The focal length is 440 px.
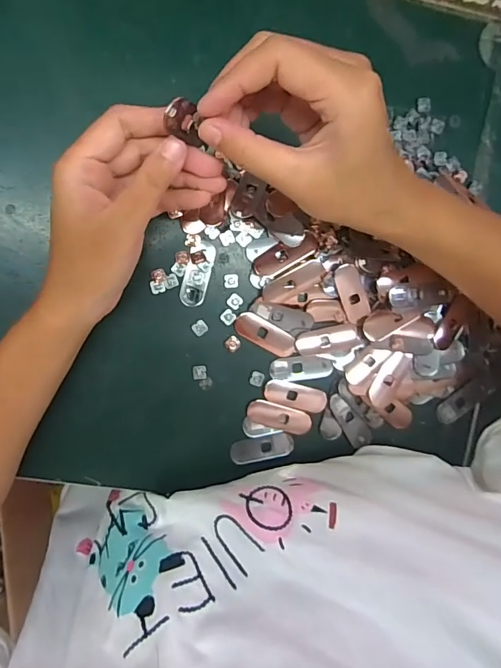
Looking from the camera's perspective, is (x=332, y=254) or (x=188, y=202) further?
(x=332, y=254)

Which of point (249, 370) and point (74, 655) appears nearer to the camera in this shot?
point (74, 655)

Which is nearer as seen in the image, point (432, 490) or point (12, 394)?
point (12, 394)

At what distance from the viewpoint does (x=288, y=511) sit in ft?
0.931

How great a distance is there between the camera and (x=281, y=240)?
12.80 inches

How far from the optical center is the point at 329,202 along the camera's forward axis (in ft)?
0.750

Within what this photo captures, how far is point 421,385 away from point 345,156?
0.222 metres

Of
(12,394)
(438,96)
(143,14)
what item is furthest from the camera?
(438,96)

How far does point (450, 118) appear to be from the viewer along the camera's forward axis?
34.6cm

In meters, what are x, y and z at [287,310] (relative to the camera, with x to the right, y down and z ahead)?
(0.025, -0.021, 0.340)

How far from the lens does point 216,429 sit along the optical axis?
34.3 cm

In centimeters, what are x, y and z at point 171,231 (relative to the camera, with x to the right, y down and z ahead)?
(-5.9, -7.7, 30.8)

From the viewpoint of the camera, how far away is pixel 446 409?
38.9 centimetres

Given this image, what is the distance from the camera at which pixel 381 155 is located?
218 millimetres

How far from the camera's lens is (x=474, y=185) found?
1.179 ft

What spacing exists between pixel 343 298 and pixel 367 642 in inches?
8.15

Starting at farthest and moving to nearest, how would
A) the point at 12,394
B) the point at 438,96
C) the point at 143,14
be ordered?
the point at 438,96 > the point at 143,14 > the point at 12,394

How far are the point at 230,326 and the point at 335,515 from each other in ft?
0.459

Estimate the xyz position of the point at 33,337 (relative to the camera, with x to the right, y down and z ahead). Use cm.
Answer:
(-12.9, 0.0, 24.3)

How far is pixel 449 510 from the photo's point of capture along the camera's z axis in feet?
0.933

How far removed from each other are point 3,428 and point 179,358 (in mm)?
128

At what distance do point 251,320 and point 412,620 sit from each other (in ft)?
0.632

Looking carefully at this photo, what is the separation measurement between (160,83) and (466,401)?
34.4 cm
